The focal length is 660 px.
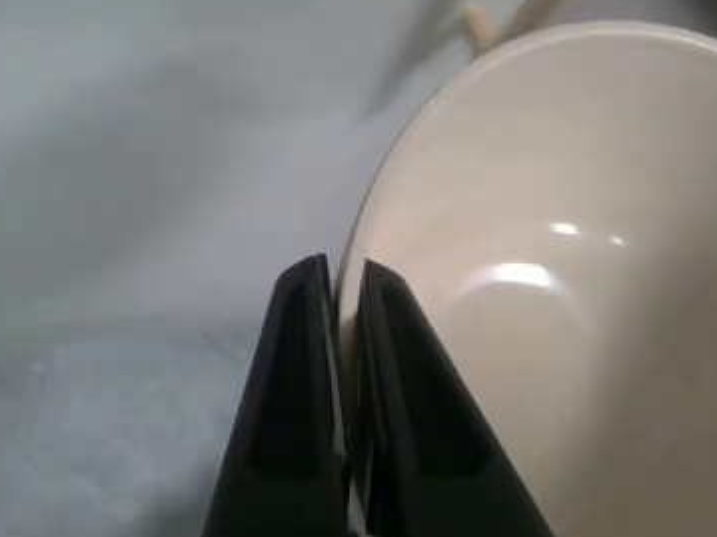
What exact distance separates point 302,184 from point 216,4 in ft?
0.56

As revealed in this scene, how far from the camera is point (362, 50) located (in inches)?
10.94

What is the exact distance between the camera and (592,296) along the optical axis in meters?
0.18

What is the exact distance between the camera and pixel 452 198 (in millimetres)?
154

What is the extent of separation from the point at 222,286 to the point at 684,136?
43.8 centimetres

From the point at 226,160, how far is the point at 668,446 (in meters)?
0.24

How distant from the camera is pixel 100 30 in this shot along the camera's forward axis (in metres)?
0.22

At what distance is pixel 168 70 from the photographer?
253mm

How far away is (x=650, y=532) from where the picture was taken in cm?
16.5

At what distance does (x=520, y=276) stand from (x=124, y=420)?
0.65 m

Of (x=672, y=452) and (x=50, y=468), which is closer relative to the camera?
(x=672, y=452)

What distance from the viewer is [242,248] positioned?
0.47 m

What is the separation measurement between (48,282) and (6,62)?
247 mm

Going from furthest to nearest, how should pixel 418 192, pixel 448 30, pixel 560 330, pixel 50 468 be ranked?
1. pixel 50 468
2. pixel 448 30
3. pixel 560 330
4. pixel 418 192

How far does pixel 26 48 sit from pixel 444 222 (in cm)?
16.1

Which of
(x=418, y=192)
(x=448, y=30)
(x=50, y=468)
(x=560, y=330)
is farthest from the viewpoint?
(x=50, y=468)

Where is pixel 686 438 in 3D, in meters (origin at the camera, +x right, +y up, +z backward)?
(0.083, -0.044, -0.173)

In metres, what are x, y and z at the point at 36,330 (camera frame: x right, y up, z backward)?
(-0.281, -0.053, -0.540)

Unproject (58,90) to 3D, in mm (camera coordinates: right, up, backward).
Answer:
(-116, 69, -245)

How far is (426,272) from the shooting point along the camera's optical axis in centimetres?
16.0

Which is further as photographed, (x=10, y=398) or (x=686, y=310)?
(x=10, y=398)

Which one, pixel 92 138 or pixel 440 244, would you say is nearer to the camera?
pixel 440 244

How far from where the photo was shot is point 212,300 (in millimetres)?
580
